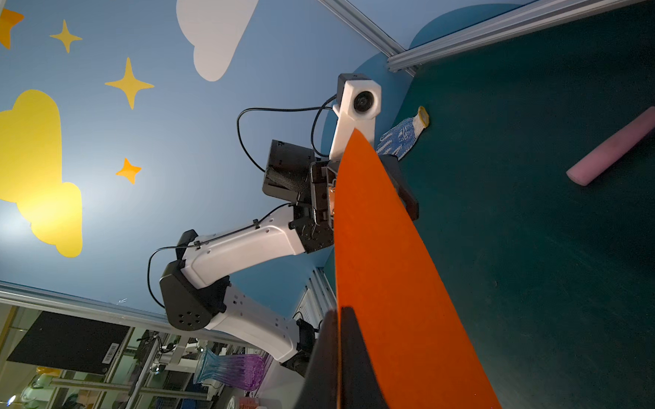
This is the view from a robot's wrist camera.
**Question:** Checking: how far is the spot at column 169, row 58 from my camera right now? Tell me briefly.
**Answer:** About 24.4 in.

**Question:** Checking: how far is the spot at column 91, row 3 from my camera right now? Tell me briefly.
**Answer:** About 21.4 in.

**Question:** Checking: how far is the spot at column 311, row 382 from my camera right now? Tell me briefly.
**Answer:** About 2.6 in.

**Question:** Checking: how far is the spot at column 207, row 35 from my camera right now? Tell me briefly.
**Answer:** About 24.7 in.

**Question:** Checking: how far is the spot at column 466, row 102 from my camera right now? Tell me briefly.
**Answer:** About 21.4 in.

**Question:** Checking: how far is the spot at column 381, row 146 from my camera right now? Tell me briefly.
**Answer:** About 31.4 in.

